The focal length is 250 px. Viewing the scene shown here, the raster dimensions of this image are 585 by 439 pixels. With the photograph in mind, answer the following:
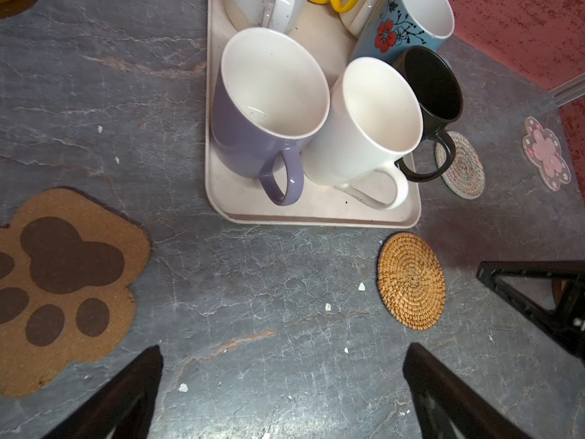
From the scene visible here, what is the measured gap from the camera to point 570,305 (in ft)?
0.670

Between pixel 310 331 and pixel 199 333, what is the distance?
10.3 cm

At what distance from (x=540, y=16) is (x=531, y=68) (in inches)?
5.66

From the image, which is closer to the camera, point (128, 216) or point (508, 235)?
point (128, 216)

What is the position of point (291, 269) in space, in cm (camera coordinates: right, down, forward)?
(-0.1, 4.7, 24.9)

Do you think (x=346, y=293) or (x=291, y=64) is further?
(x=346, y=293)

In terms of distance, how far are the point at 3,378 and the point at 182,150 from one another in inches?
7.53

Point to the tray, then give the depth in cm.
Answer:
(314,218), 27.0 cm

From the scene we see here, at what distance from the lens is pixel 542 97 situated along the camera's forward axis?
1.994ft

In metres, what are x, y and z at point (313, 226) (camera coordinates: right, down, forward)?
(0.023, 0.007, 0.271)

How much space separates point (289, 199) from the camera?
0.638 ft

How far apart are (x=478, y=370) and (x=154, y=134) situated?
1.483 feet

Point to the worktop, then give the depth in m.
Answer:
(239, 304), 0.221 m

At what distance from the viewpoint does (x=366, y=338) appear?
0.267 metres

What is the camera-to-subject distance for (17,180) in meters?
0.175

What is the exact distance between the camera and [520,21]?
50.6cm

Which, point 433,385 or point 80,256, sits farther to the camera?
point 80,256

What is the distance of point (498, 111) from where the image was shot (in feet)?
1.654

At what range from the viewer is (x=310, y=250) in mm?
263
